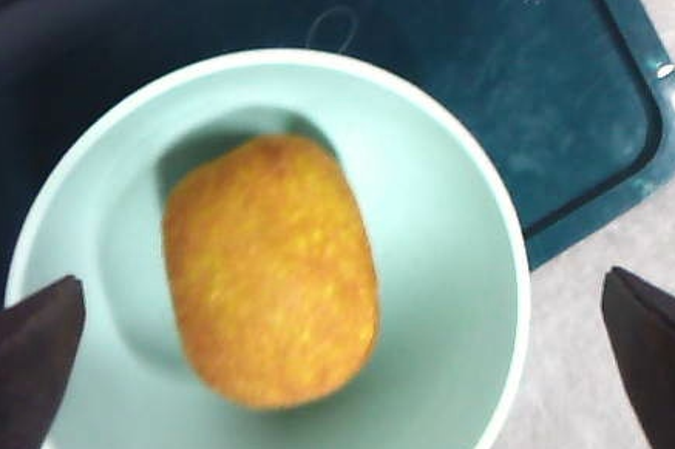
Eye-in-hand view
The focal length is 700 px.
Prompt: How much should the claw move across and up or down to aim at the bowl at [413, 426]?
Response: Right: 1.7 centimetres; down: 7.1 centimetres.

Prompt: Which direction and how far sideways to align the fingertips with the orange-brown fruit at [267, 256]?
Response: Left: 2.1 centimetres.

Prompt: Checking: how far is the orange-brown fruit at [267, 256] from my camera right now?
Response: 17.6 centimetres.

Prompt: how far away is the bowl at [413, 426] from the camera in this shot
Response: 18.8 centimetres.

